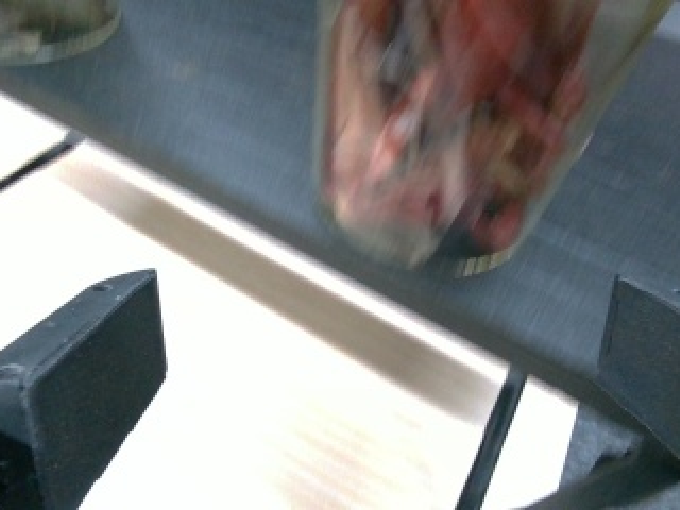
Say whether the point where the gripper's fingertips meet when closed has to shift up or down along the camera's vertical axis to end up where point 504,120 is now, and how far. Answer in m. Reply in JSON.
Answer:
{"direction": "up", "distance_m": 0.038}

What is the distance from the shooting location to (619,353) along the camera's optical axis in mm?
85

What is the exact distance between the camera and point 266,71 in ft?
0.589

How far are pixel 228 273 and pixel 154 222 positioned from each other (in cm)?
8.8

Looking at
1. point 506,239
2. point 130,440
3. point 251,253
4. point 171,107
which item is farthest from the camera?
point 251,253

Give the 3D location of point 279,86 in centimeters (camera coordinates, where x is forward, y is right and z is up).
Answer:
(17.5, -2.3, 6.4)

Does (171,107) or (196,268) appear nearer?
(171,107)

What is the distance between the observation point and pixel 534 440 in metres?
0.311

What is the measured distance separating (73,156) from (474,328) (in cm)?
45.3

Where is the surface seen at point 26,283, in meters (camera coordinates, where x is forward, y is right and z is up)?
(0.356, -0.243, -0.022)

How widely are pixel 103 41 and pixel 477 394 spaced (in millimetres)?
304

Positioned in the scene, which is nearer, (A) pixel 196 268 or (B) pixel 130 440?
(B) pixel 130 440

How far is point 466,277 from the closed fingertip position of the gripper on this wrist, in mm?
35

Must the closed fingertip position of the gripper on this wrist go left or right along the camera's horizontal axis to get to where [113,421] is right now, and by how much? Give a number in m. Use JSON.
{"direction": "left", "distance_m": 0.045}

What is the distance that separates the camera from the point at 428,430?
310 mm

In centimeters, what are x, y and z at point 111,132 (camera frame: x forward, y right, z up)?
(15.2, -7.6, 4.1)

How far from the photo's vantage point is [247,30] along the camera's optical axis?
0.195 meters

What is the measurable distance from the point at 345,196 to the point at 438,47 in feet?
0.160

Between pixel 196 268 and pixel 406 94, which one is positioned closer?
pixel 406 94

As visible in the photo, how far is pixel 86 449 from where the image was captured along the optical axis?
0.067 meters

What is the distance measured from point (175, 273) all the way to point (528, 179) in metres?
0.313

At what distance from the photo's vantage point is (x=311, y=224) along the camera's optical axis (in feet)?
0.451

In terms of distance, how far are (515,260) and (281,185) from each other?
75 mm

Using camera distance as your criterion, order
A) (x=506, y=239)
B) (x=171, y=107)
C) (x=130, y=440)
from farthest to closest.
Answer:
(x=130, y=440) → (x=171, y=107) → (x=506, y=239)

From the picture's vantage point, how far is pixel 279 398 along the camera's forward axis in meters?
0.316

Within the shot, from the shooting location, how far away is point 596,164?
0.170 m

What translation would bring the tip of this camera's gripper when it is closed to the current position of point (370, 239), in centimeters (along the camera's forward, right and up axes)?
(2.6, 0.1, 1.1)
